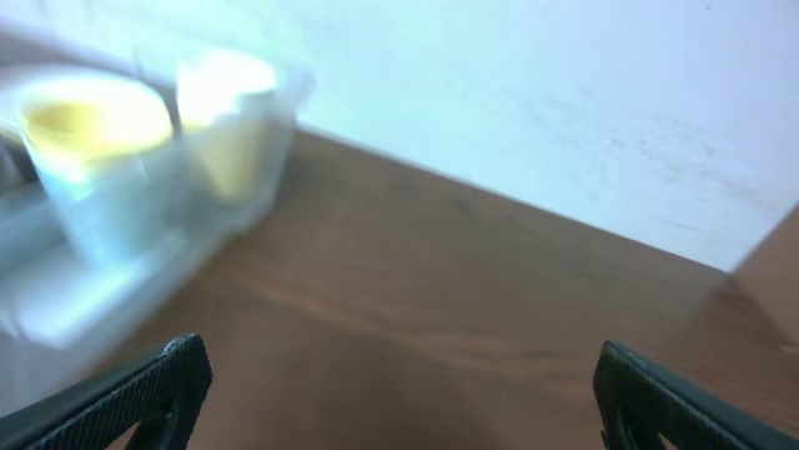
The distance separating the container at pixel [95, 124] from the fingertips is 0.32 metres.
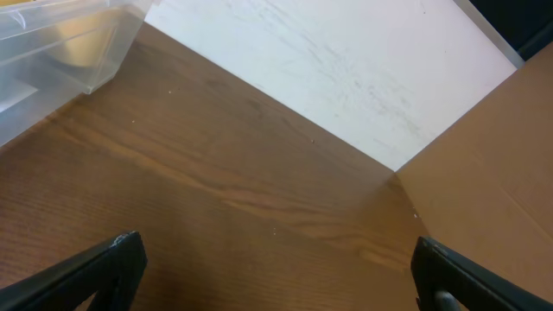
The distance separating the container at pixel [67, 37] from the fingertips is 0.21 metres.
